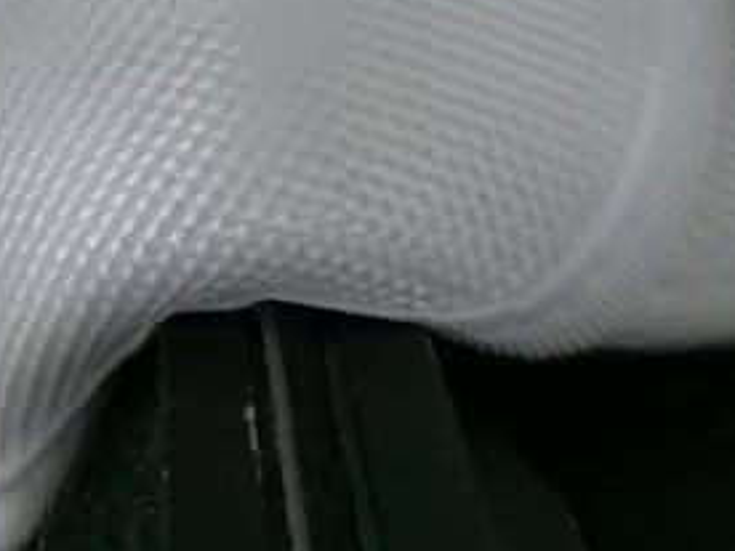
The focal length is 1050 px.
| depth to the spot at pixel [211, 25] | 3 inches. |
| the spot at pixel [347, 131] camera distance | 3 inches. |
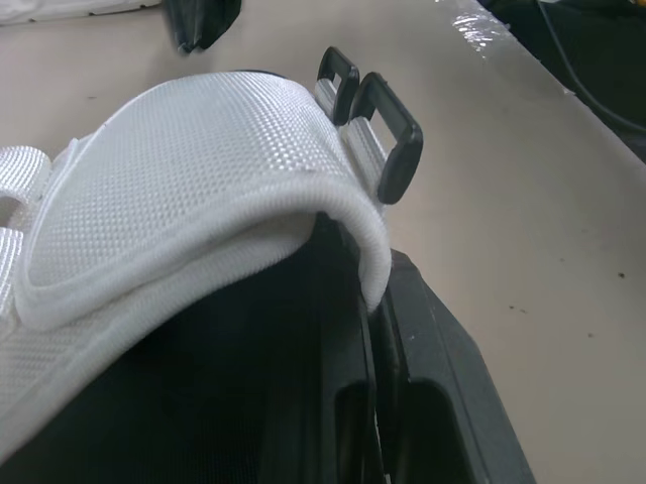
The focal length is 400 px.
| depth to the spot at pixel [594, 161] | 7 inches. |
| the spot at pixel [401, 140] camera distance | 3 inches. |
